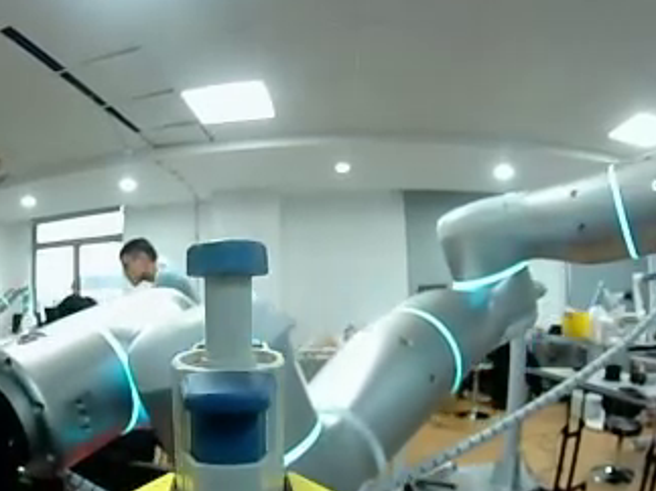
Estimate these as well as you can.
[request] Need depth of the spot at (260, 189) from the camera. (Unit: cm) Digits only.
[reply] 542
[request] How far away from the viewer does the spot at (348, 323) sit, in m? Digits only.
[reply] 5.23
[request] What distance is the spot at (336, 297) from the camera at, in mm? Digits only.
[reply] 5280
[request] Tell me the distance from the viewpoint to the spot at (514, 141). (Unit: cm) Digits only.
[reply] 393
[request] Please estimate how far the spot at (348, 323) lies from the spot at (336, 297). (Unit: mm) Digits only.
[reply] 355
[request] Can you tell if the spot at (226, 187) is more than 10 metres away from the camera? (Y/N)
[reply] N.
